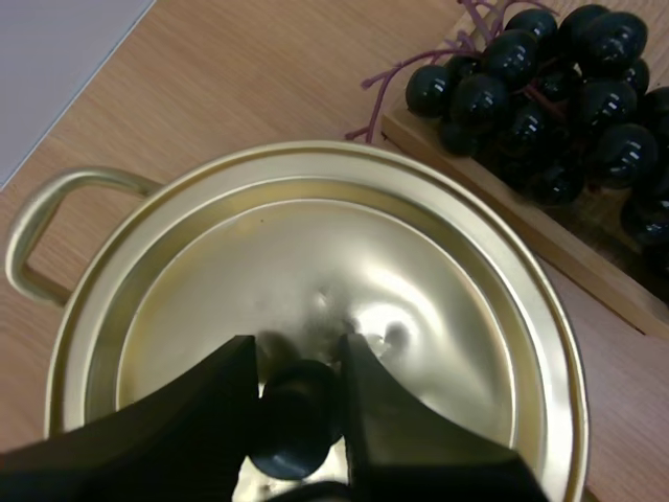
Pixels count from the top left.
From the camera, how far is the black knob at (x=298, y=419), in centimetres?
Looks like 10.6 centimetres.

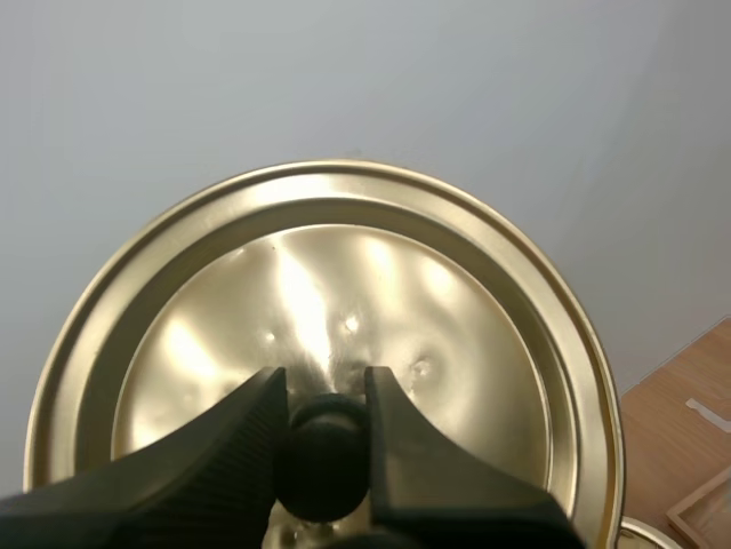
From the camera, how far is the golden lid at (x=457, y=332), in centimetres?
Looks like 14.0 centimetres.

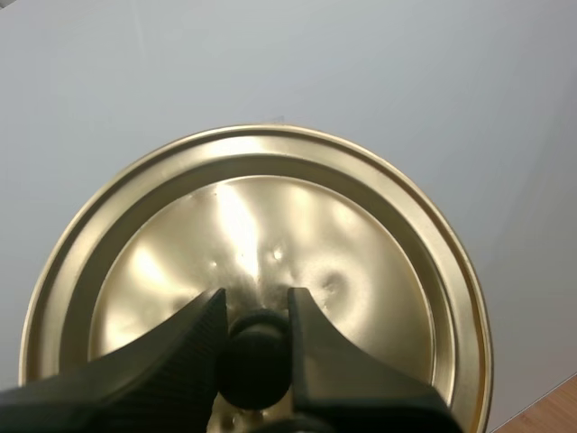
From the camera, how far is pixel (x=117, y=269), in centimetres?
Looks like 14.3 centimetres.

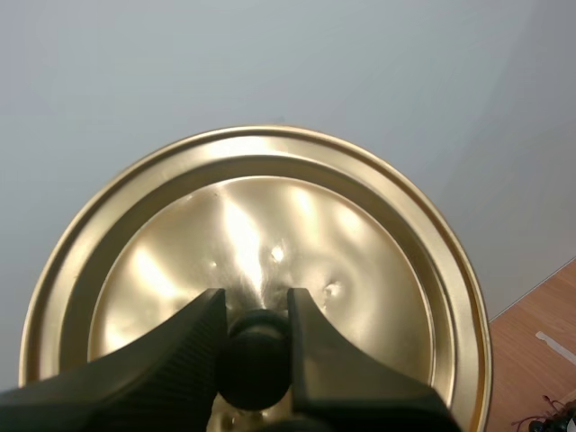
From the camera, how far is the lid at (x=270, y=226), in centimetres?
Looks like 13.9 centimetres.

